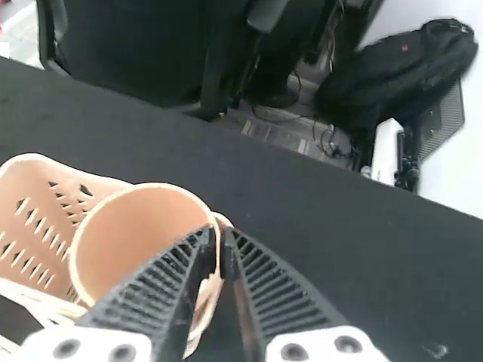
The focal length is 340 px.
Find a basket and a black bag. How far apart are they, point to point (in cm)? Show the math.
Basket: pixel (30, 219), depth ≈ 22.9 cm
Black bag: pixel (400, 72), depth ≈ 107.2 cm
Gap in the image plane ≈ 72.1 cm
Depth gap = 107.2 − 22.9 = 84.3 cm
Straight-line distance = √(gap in the image plane² + depth gap²) = √(72.1² + 84.3²) = 110.9 cm
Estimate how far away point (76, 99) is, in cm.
40.4
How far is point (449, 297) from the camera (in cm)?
35.2
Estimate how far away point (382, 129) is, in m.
1.077
